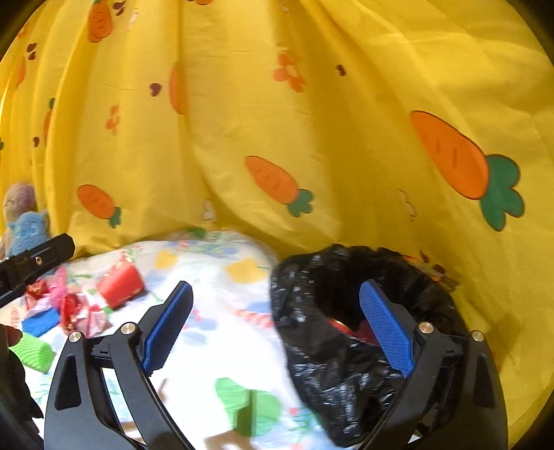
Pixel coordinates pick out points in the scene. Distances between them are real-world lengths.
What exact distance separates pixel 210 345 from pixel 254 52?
0.501 m

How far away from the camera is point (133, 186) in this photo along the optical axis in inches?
16.54

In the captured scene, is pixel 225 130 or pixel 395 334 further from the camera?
pixel 225 130

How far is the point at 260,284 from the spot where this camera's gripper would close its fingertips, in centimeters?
25.2

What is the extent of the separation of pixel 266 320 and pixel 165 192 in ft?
1.152

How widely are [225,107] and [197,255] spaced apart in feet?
1.081

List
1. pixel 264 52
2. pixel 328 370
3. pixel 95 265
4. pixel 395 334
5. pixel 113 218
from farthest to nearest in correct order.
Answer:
1. pixel 113 218
2. pixel 95 265
3. pixel 264 52
4. pixel 328 370
5. pixel 395 334

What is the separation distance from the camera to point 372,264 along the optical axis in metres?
0.348

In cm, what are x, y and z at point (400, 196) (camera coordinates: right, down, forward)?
(23.3, -5.6, 34.6)

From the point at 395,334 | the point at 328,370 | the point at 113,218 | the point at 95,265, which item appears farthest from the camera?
the point at 113,218

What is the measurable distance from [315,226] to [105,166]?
55.0 cm

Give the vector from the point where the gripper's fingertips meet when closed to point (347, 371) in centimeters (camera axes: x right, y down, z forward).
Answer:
(7.3, 11.0, 4.3)

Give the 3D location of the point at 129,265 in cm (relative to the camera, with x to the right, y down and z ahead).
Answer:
(-25.6, 6.8, 31.0)

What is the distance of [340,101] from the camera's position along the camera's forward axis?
15.41 inches

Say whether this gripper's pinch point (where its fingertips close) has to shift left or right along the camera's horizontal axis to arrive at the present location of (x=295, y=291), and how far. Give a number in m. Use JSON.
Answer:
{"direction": "right", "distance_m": 0.025}

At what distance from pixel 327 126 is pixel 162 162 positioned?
0.354m

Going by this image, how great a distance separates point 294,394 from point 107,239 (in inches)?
23.31

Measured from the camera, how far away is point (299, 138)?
36.5cm

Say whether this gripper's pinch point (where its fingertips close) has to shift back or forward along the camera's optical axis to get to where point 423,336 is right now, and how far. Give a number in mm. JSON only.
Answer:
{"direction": "back", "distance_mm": 74}

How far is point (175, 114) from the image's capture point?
36.6cm

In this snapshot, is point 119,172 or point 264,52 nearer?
point 264,52

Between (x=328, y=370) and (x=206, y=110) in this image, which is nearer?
(x=328, y=370)

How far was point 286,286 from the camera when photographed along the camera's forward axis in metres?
0.307

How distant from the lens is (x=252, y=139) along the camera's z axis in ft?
1.345

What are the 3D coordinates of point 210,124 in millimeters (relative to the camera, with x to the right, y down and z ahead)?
(-151, -238, 441)

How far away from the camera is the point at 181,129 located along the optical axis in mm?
388

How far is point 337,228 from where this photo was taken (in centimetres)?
42.4
